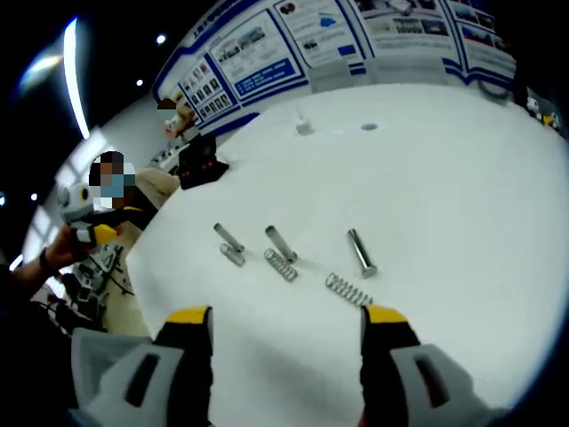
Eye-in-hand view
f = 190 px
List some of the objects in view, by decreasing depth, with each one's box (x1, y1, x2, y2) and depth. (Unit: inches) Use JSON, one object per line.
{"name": "blue and white poster", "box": [180, 56, 233, 121], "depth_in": 91.6}
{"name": "black electronic device", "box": [177, 135, 228, 189], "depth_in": 21.0}
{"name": "small white plastic object", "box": [296, 114, 314, 136], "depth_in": 17.3}
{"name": "metal spring", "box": [220, 244, 245, 267], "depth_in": 10.2}
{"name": "metal pin", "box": [213, 222, 244, 253], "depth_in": 9.3}
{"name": "metal spring", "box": [264, 248, 298, 281], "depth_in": 8.9}
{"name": "metal pin", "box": [265, 225, 298, 263], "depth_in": 8.4}
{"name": "metal spring", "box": [325, 272, 373, 307], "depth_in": 6.4}
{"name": "metal pin", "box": [348, 229, 378, 278], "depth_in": 6.4}

